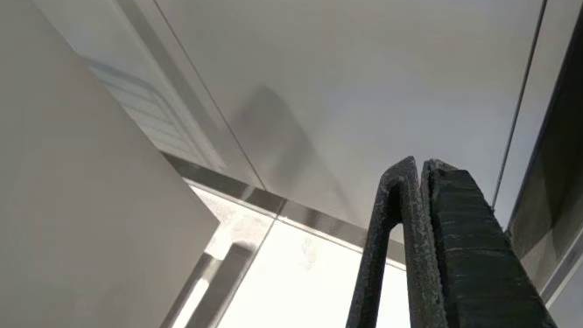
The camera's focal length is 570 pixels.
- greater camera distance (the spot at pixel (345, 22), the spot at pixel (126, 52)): spot at pixel (126, 52)
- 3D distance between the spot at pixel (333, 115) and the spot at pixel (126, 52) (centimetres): 25.9
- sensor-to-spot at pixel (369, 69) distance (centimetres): 41.6
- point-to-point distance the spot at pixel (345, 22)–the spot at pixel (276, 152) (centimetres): 31.2
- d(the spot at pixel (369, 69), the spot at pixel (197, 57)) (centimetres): 20.7
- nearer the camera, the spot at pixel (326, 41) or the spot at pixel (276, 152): spot at pixel (326, 41)
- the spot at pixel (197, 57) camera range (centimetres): 56.1
